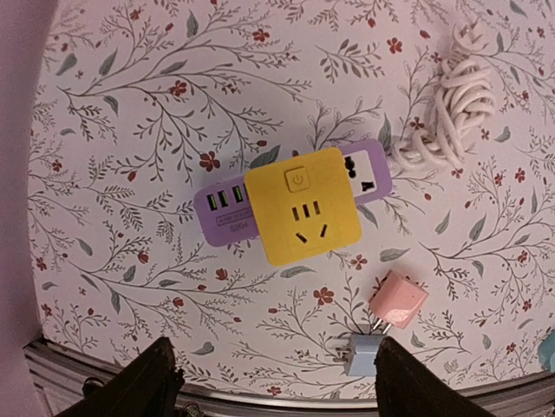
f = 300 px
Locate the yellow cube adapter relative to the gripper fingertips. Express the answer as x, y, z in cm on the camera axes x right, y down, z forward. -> (1.5, -5.6, 7.6)
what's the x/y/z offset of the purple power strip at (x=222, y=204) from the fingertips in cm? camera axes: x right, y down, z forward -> (-4.2, -5.2, 13.8)
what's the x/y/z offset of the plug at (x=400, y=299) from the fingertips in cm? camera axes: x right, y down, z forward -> (11.1, 3.2, 14.5)
